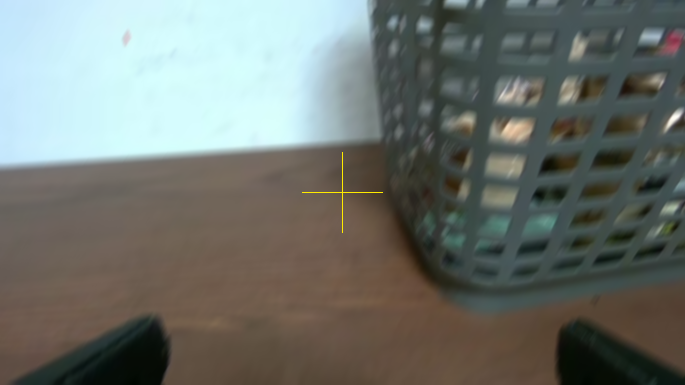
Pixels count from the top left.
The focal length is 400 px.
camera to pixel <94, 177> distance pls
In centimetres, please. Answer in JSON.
{"result_cm": 55.4}

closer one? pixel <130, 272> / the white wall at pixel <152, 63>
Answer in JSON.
{"result": "pixel <130, 272>"}

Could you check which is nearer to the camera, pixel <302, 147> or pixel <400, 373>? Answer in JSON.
{"result": "pixel <400, 373>"}

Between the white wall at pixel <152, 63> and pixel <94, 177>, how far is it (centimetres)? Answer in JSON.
{"result_cm": 17.3}

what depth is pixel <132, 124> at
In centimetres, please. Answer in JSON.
{"result_cm": 58.3}

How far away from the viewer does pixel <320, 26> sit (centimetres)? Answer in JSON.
{"result_cm": 53.9}

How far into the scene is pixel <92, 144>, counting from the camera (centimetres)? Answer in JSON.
{"result_cm": 59.1}

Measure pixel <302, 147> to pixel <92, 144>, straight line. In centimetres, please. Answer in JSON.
{"result_cm": 30.1}

